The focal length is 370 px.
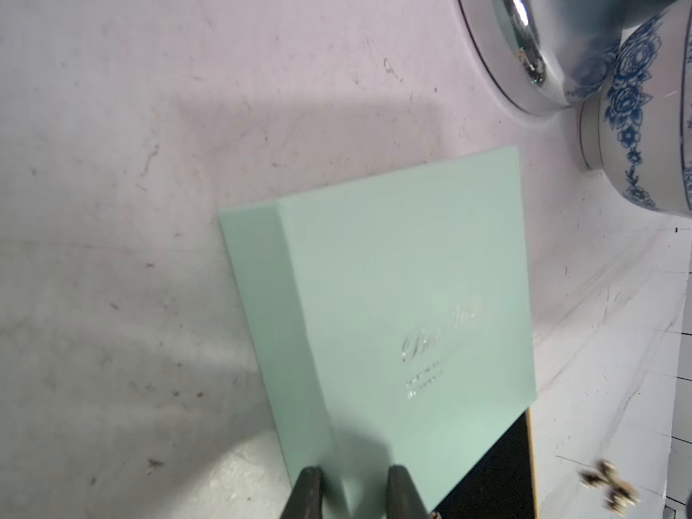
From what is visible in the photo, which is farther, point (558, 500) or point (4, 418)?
point (558, 500)

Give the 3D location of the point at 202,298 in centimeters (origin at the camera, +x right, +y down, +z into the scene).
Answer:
(-3.8, 1.0, 9.4)

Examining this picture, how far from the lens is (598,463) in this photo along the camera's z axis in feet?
1.015

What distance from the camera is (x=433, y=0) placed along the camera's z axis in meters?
0.148

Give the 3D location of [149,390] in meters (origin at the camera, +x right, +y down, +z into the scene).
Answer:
(-0.048, 0.030, 0.087)

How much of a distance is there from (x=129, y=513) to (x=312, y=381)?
0.056 metres

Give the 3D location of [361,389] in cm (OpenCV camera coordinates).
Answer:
(0.3, 2.8, 8.5)

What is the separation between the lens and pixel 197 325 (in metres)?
0.093

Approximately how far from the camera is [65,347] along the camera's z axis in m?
0.076

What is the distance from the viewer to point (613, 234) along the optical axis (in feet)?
0.981

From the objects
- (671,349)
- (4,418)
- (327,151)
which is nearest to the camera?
(4,418)

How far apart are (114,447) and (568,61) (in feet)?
0.765

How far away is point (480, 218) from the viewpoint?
11.4 cm

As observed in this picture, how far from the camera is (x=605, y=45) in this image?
217mm

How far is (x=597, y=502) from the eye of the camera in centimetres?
31.3

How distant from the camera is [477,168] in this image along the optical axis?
0.367 ft

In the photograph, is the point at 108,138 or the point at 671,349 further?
the point at 671,349

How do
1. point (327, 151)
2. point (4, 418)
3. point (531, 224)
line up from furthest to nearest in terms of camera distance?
point (531, 224), point (327, 151), point (4, 418)

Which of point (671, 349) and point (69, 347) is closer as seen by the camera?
point (69, 347)

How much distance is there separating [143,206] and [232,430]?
0.061 m

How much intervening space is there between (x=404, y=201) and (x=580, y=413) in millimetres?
272

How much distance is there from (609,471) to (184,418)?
1.252 ft

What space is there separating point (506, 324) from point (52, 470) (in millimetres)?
130
